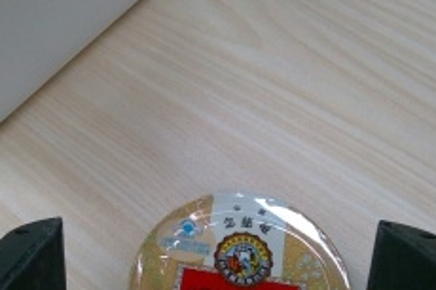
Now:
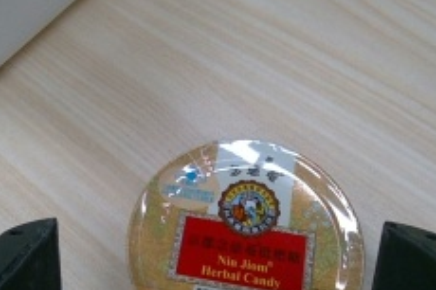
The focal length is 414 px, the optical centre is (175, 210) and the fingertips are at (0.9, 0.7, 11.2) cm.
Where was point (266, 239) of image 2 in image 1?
out of view
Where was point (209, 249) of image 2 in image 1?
out of view
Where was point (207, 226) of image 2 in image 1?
[203, 277]
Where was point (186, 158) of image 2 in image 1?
[183, 211]
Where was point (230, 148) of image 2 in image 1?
[224, 201]
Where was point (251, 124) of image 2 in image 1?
[243, 172]
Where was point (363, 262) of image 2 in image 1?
out of view
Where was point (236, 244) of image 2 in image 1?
out of view
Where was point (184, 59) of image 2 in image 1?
[180, 111]
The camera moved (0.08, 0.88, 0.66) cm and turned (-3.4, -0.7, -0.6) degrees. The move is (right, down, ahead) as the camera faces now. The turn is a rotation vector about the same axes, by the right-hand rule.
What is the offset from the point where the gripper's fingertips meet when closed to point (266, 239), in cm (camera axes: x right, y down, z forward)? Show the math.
In image 1: out of view, so can't triangulate
Depth ≈ 12.1 cm
Right of the camera = (x - centre x) × depth / focal length = (266 - 175) × 12.1 / 414 = 2.7 cm
Down from the camera = (y - centre y) × depth / focal length = (239 - 210) × 12.1 / 414 = 0.8 cm
Offset = (right, down, depth) - fingertips = (2.7, 0.8, 12.1) - (0.9, 0.7, 11.2) = (1.8, 0.1, 0.9) cm
Would closing now pinch that exact spot? maybe
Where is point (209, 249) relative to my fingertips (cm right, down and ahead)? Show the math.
In image 1: out of view, so can't triangulate
Depth ≈ 12.0 cm
Right of the camera = (x - centre x) × depth / focal length = (209 - 175) × 12.0 / 414 = 1.0 cm
Down from the camera = (y - centre y) × depth / focal length = (249 - 210) × 12.0 / 414 = 1.1 cm
Offset = (right, down, depth) - fingertips = (1.0, 1.1, 12.0) - (0.9, 0.7, 11.2) = (0.1, 0.4, 0.8) cm
Would closing now pinch that exact spot? maybe
